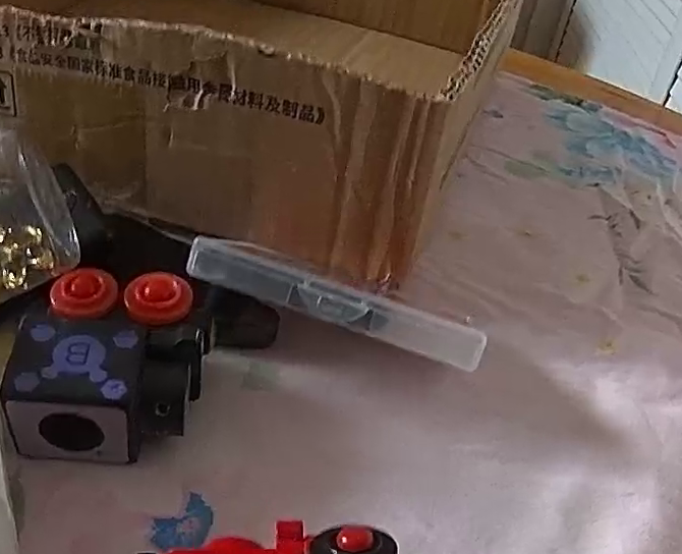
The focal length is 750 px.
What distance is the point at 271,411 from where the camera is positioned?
0.220 metres

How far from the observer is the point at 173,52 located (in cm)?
23.4

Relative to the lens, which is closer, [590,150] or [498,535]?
[498,535]

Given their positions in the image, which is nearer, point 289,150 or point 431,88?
point 289,150

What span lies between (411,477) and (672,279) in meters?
0.171

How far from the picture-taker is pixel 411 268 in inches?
11.22

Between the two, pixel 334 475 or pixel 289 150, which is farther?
pixel 289 150

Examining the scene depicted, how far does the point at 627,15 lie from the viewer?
3.597 ft

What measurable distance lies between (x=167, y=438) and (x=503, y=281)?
0.477ft

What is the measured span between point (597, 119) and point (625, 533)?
29.9cm

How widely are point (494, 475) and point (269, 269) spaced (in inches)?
3.48

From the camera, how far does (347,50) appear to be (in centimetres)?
42.1

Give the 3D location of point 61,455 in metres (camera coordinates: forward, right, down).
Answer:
(0.192, -0.076, 0.047)

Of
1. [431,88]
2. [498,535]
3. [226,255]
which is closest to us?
[498,535]

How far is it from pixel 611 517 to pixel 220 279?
5.29 inches

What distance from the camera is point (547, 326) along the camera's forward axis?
272 millimetres

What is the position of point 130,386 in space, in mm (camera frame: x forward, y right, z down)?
(184, -52, 27)

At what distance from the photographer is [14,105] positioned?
264 mm

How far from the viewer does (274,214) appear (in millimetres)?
260

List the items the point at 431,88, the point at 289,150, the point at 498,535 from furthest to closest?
the point at 431,88 > the point at 289,150 > the point at 498,535

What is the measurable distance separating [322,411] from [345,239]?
63 millimetres

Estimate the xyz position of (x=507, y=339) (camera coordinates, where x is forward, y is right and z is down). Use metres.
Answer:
(0.262, 0.058, 0.021)

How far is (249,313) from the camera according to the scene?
0.778ft
